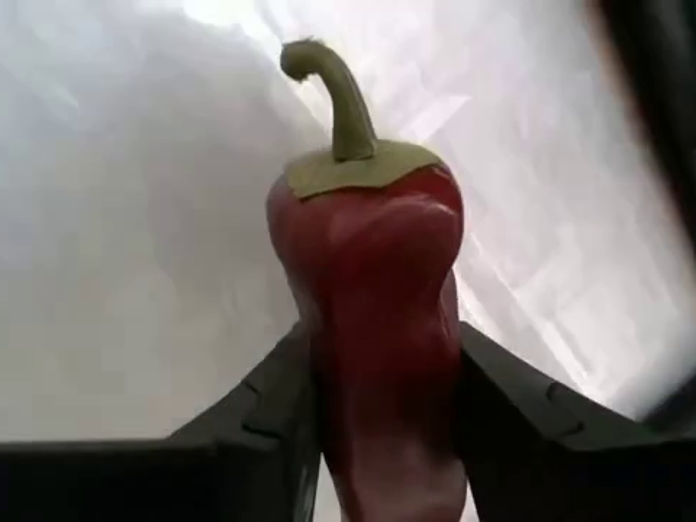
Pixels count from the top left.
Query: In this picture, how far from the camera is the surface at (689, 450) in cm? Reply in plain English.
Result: That's 3.9 cm.
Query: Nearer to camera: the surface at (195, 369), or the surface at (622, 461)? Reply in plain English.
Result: The surface at (622, 461) is nearer.
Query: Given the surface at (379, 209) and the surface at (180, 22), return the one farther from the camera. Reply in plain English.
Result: Probably the surface at (180, 22).
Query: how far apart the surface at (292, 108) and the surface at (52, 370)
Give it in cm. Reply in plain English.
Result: The distance is about 9.8 cm.
